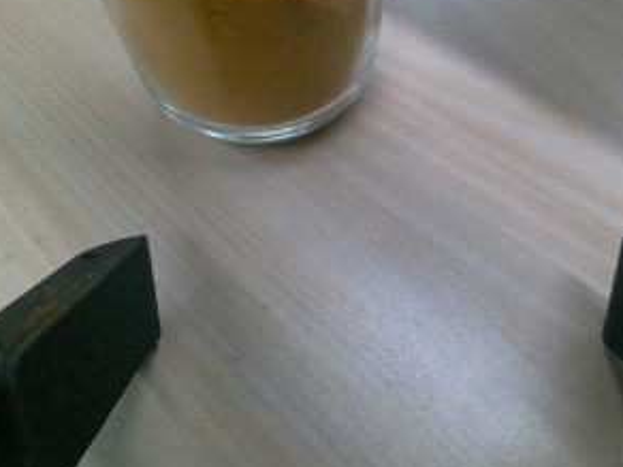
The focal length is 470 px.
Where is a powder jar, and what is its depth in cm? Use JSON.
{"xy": [250, 41], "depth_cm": 11.2}
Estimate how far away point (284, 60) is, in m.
0.12
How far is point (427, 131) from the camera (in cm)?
14.5
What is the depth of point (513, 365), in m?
0.12
